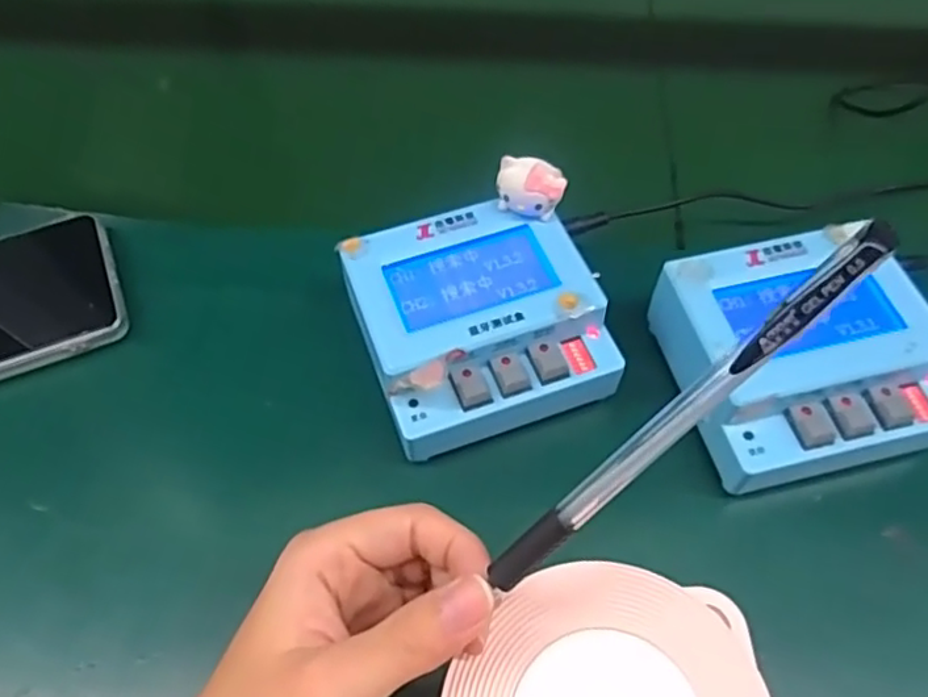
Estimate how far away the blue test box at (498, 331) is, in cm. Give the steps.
Edge pixels: (369, 356), (598, 275)
True size across the line of sight ≈ 11.0 cm
Size in the image = sqrt((598 - 369)^2 + (356 - 275)^2) = 243 px
Focal length ≈ 740 px
Depth = focal length * true size / size in the image = 740 * 11.0 / 243 = 33.5 cm
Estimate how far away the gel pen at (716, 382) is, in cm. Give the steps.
Edge pixels: (492, 588), (889, 228)
True size across the line of sight ≈ 14.0 cm
Size in the image = sqrt((889 - 492)^2 + (588 - 228)^2) = 536 px
Depth = focal length * true size / size in the image = 740 * 14.0 / 536 = 19.3 cm
